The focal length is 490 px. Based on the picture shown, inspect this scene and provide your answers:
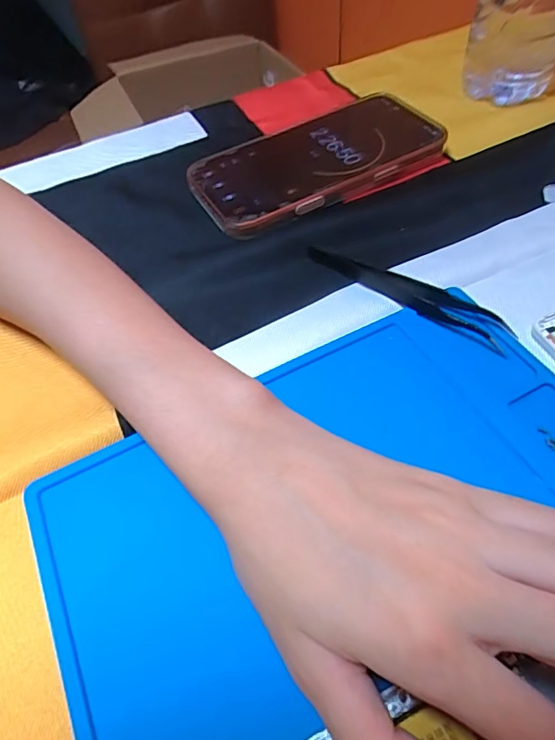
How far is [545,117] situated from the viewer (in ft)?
1.164

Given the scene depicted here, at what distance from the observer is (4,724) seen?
16.3 centimetres

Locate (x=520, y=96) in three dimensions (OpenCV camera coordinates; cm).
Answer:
(18.0, -20.2, 36.5)

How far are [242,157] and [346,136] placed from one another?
2.82 inches

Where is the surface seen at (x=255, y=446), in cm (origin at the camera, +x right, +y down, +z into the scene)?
(-0.8, 2.7, 17.0)

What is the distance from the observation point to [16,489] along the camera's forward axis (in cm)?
21.1

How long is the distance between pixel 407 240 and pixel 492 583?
20.1 cm

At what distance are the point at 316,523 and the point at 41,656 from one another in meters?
0.110

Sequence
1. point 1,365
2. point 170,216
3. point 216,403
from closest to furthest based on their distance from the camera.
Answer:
point 216,403
point 1,365
point 170,216

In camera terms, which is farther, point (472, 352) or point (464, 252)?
point (464, 252)

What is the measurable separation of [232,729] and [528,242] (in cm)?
27.1

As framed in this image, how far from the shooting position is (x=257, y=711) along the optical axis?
0.516 ft

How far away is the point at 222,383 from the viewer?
0.186 metres

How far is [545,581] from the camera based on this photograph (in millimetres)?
135

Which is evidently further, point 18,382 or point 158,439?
point 18,382

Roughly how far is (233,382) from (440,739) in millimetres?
129

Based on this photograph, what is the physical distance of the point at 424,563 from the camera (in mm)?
140

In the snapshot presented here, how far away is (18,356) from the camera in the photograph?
0.854ft

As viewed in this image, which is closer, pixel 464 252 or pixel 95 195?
pixel 464 252

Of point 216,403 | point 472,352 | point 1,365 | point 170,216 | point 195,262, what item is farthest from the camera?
point 170,216

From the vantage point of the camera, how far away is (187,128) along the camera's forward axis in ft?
1.258

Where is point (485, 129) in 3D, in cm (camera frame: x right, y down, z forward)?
(14.8, -17.1, 35.0)
